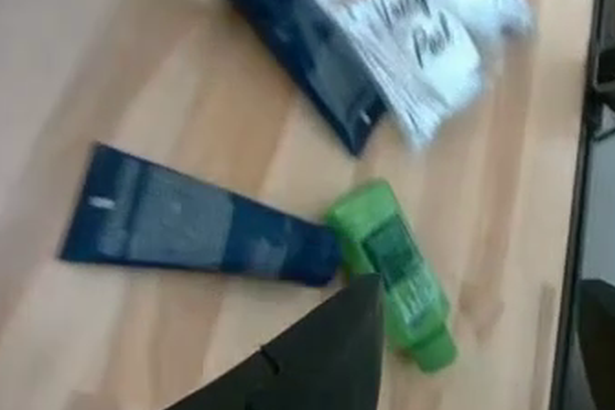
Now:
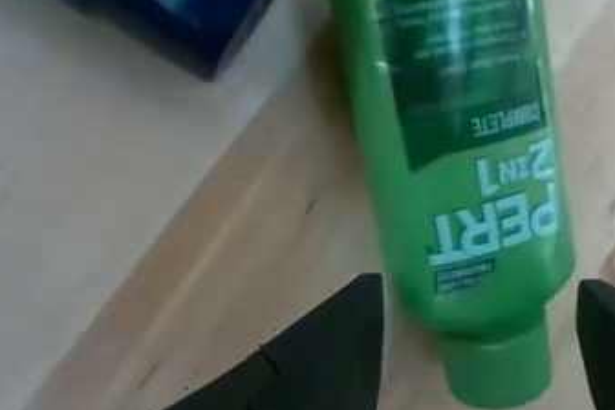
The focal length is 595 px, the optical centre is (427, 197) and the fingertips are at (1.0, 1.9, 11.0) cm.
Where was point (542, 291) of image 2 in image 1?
[439, 320]
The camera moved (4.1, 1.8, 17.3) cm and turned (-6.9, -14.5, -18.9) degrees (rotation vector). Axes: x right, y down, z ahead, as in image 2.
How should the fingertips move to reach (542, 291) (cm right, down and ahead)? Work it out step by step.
Same point in image 1: (439, 320)
Lens distortion: small, but the parallax is too slight for a reliable depth
Depth ≈ 10.8 cm
Right of the camera = (x − centre x) × depth / focal length = (542 − 427) × 10.8 / 595 = 2.1 cm
Down from the camera = (y − centre y) × depth / focal length = (291 − 197) × 10.8 / 595 = 1.7 cm
From the fingertips = (right, down, depth) − fingertips = (2.1, 1.7, 10.8) − (1.0, 1.9, 11.0) = (1.1, -0.2, -0.2) cm
Between the fingers? yes
